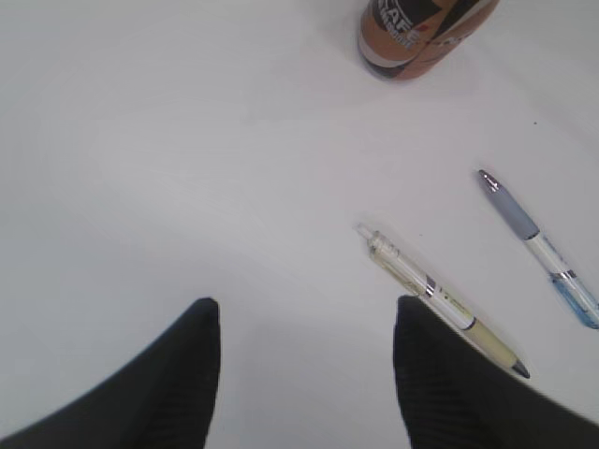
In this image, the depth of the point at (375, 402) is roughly 11.6 inches.
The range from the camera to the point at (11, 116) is 10.6 inches.
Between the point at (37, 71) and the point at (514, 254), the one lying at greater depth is the point at (514, 254).
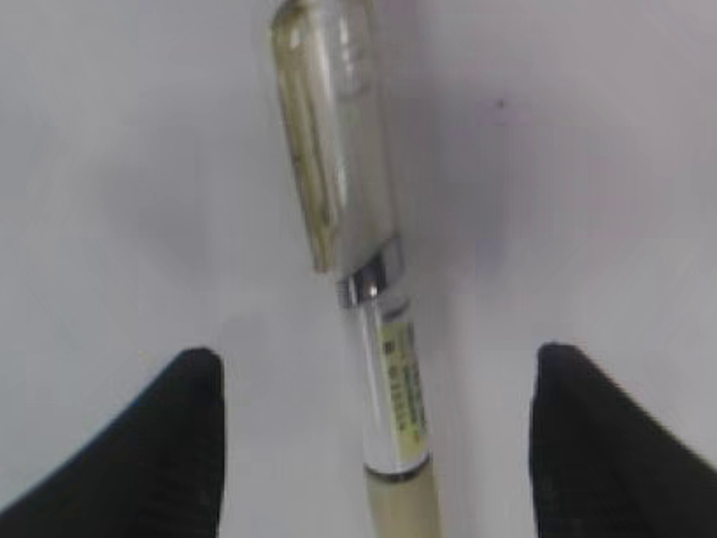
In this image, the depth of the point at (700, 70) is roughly 5.2 inches.
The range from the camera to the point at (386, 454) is 5.8 inches.
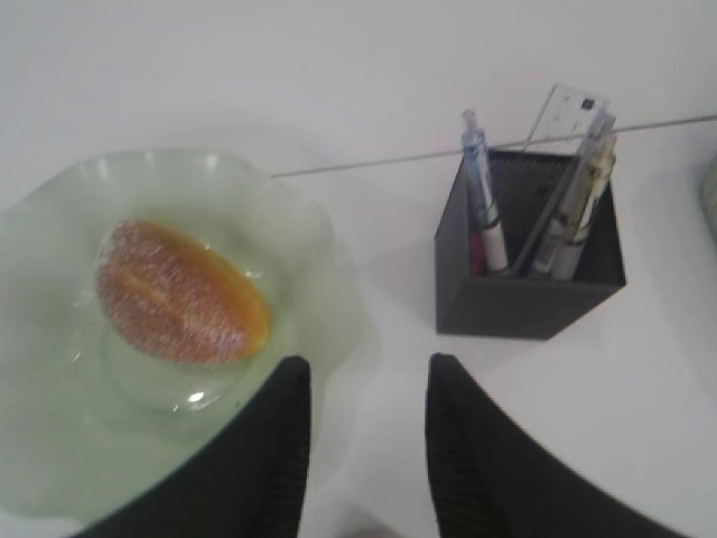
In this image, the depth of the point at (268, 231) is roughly 13.4 inches.
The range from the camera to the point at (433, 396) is 4.3 inches.
